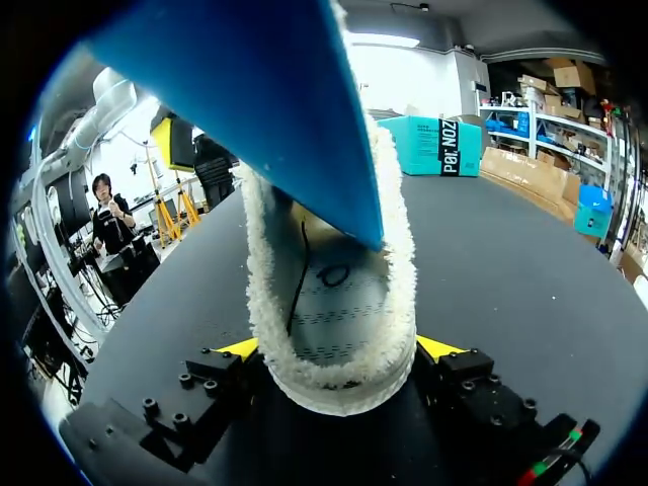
Along the camera's viewing axis, the point at 392,198 is 3.8 inches out.
The distance from the camera to the fleecy collar at 395,305 is 2.8 inches.
Comparing the shoebox at 435,147 with the point at 366,395, the nearer to the camera is the point at 366,395.
Taking depth into account, the shoebox at 435,147 and the fleecy collar at 395,305 are 19.1 inches apart.
